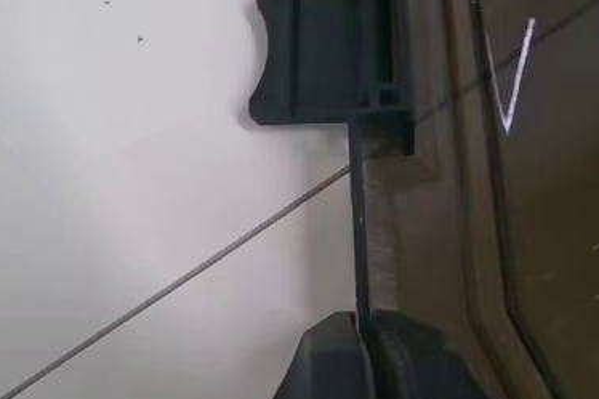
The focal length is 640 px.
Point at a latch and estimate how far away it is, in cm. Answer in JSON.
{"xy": [329, 53], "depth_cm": 12.7}
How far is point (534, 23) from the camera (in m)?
0.126
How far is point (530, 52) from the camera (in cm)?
12.4
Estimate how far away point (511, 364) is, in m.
0.102
